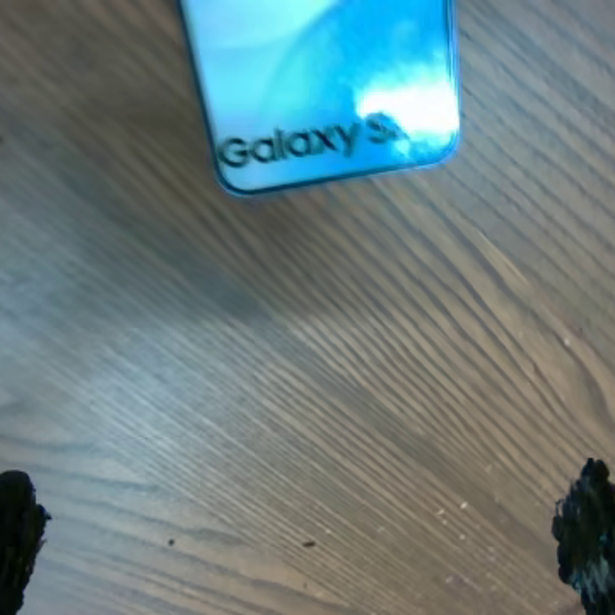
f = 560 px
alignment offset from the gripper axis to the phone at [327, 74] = Right: 0.5 cm and up: 6.2 cm
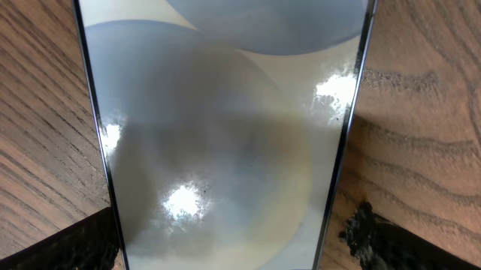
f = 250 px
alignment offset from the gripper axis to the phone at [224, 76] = Left: 0.4 cm and up: 5.6 cm
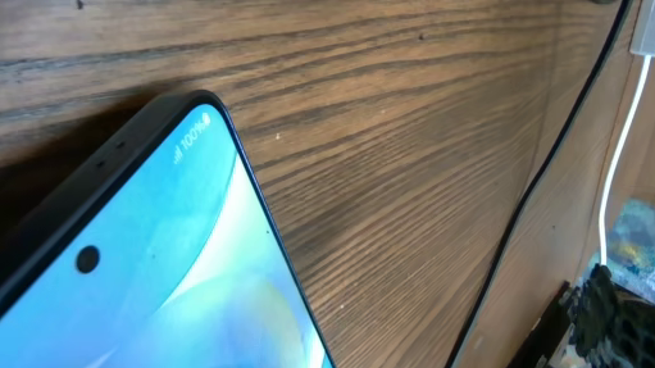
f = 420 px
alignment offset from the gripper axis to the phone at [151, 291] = Left: 3.9 cm and up: 2.0 cm
